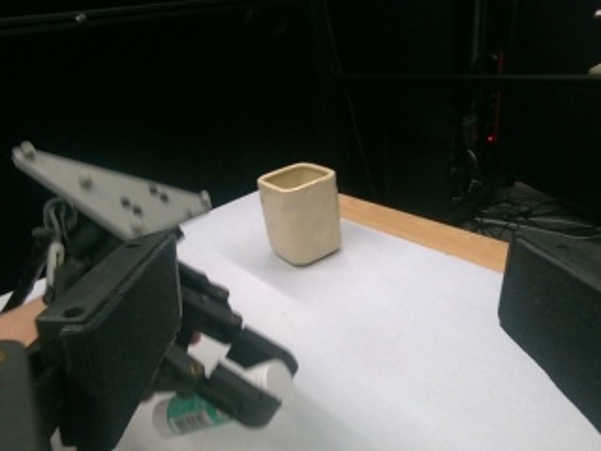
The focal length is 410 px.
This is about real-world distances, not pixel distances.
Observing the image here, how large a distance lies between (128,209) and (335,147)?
1.509 m

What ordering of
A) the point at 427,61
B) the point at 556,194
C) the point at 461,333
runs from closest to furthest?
1. the point at 461,333
2. the point at 427,61
3. the point at 556,194

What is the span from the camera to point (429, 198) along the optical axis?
69.82 inches

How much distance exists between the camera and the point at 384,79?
135.1 cm

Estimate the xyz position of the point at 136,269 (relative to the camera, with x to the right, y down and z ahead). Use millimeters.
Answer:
(-31, 8, 76)

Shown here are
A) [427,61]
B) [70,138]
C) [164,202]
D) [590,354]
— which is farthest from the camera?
[427,61]

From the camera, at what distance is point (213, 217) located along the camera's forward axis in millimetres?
713

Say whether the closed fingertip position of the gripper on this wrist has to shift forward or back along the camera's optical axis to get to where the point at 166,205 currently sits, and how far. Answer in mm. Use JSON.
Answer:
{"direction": "forward", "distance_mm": 113}

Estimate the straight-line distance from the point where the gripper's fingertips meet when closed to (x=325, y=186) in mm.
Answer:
387

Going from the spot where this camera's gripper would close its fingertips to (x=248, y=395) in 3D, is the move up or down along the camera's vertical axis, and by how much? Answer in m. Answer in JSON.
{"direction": "down", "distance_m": 0.080}

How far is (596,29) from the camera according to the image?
153.0 cm

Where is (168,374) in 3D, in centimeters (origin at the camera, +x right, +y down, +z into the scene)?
(-6.6, 7.5, 20.4)

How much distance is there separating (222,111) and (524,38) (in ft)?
4.672

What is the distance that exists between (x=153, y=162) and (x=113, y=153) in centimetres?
12.0

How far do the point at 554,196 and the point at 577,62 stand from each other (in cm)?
56.9

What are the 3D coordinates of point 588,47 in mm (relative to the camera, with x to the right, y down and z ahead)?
(1108, -683, 1571)

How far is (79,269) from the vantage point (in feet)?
0.681

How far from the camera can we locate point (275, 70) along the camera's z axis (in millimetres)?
1484

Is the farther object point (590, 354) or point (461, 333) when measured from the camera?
point (461, 333)

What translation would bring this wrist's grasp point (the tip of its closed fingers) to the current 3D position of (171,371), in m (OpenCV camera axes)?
(-0.072, 0.067, 0.091)

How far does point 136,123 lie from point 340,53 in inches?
31.90

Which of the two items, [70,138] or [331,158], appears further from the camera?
[331,158]

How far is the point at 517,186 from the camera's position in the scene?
2258 mm

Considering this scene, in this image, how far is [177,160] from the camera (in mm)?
1291

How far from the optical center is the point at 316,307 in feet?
1.481

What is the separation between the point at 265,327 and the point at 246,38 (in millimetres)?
1208

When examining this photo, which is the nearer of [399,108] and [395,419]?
[395,419]
